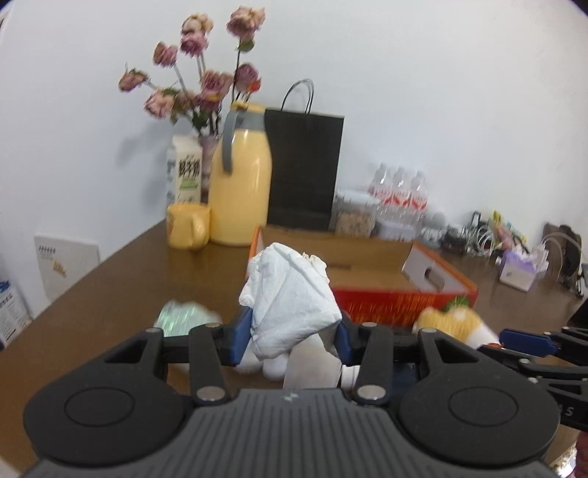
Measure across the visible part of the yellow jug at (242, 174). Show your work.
True span ≈ 13.3 cm
Endpoints: (211, 171), (271, 177)
Span in the image = √((271 − 211)² + (177 − 171)²) = 60 px
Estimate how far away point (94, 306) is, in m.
0.302
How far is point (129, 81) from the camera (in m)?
0.513
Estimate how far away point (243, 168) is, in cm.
54.7
